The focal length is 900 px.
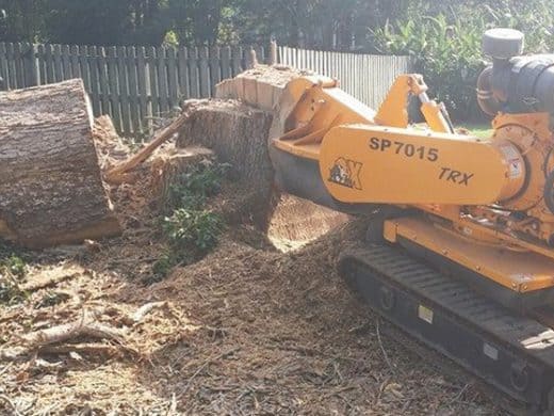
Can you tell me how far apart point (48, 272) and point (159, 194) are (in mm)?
1515

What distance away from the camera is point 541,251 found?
492 cm

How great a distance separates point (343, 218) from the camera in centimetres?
805

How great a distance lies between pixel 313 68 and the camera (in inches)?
523

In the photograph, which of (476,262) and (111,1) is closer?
(476,262)

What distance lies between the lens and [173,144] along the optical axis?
847 cm

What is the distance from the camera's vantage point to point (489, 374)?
4.90m

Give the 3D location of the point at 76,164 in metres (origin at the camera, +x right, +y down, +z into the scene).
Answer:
(-1.58, -0.34, 7.01)

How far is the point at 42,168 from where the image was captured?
6.93 meters

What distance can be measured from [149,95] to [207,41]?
7.94 meters

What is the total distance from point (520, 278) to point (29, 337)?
2.89 meters

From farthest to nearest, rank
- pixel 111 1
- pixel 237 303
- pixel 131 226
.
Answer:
1. pixel 111 1
2. pixel 131 226
3. pixel 237 303

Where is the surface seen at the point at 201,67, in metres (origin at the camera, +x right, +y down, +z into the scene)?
(-1.02, -1.90, 12.18)

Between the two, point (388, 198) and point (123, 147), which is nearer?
point (388, 198)

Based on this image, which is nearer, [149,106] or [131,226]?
[131,226]

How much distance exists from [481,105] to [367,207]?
1164mm

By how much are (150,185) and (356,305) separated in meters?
2.66

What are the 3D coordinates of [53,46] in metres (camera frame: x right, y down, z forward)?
(-3.40, -2.46, 13.61)

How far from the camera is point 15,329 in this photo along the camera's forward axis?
569 centimetres

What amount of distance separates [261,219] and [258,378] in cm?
275

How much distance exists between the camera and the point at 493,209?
5.25 metres

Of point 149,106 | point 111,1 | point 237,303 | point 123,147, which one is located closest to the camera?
point 237,303

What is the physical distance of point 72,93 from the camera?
24.0ft
